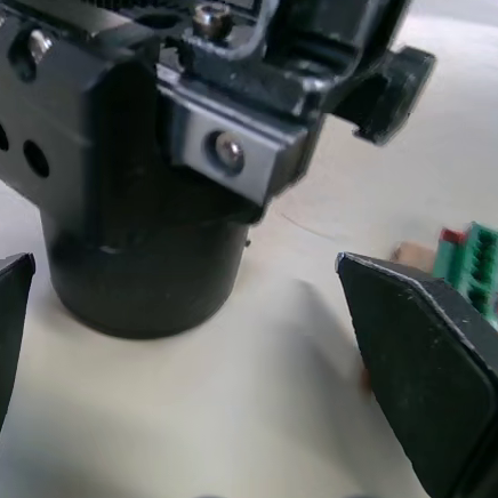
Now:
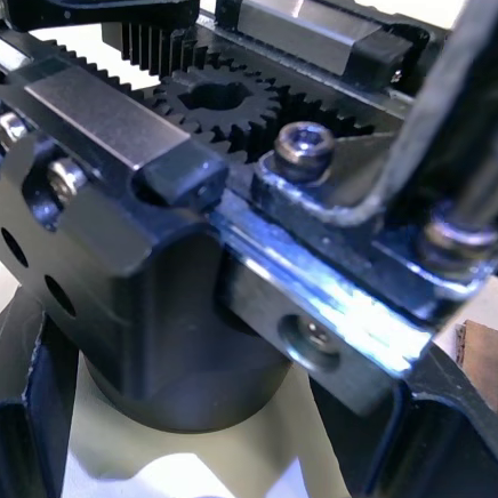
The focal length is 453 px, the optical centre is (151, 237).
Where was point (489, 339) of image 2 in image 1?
[417, 255]
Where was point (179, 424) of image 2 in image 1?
[149, 318]
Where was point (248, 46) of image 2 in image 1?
out of view
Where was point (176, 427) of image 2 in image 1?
[147, 324]
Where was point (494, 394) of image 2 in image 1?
hidden
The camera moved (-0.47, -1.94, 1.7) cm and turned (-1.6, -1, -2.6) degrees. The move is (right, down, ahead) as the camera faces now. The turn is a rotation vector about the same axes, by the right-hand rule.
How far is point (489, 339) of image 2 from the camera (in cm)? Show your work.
Match in image 1: (417, 255)
Lens distortion: too large to triangulate
Depth ≈ 10.6 cm
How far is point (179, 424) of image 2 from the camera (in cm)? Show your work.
Match in image 1: (149, 318)
Lens distortion: small
Corrected for the turn = (149, 318) rotated by (1.6, 1, 2.6) degrees = (154, 305)
Disparity in y = 305 − 424 = -119 px
Pixels from centre = 305 − 237 = 68 px
Depth = (focal length × move down − pixels from centre × move ahead) / disparity = (453 × (-1.94) − 68 × 1.7) / (-119) = (-878.82 − 115.6) / (-119) = -994.42 / (-119) = 8.4 cm
